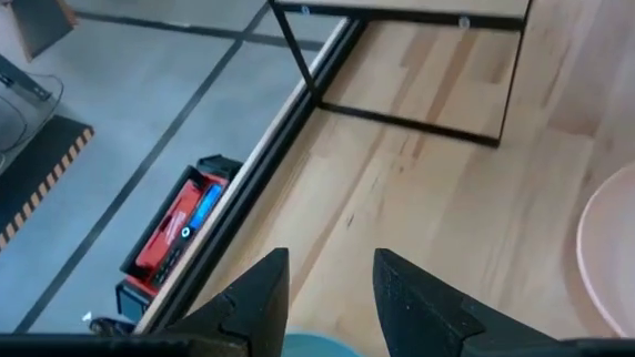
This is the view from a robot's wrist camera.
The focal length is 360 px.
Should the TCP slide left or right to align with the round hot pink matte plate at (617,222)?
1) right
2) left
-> 1
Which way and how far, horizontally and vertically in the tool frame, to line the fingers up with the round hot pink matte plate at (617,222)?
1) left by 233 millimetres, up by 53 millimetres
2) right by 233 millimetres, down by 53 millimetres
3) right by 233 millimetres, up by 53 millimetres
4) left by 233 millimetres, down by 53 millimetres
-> 2
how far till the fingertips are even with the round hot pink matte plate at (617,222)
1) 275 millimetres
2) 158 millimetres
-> 2
